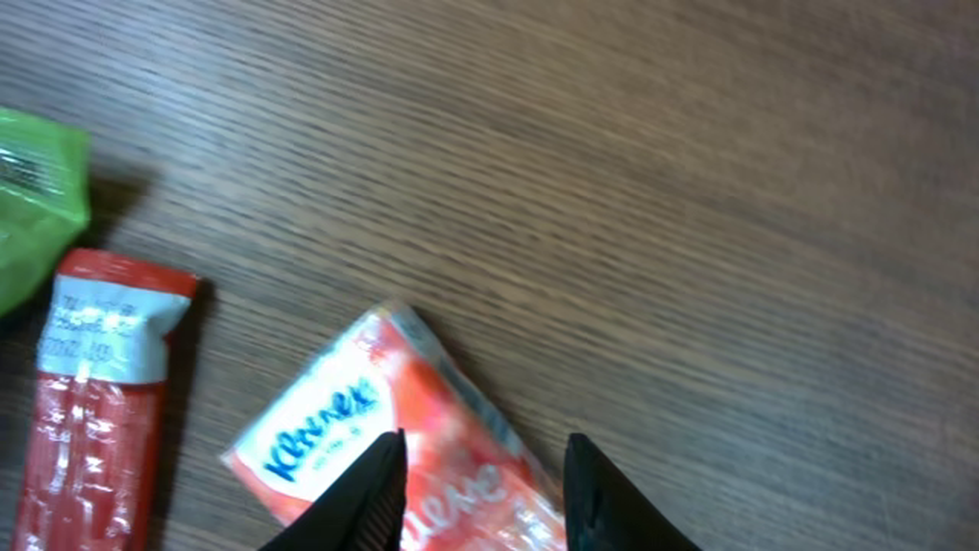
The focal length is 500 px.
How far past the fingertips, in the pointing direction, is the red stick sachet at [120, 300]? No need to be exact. ~38 millimetres
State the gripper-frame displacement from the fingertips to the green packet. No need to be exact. 113 millimetres left; 32 millimetres up; 49 millimetres forward
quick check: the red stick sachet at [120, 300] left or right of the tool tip left
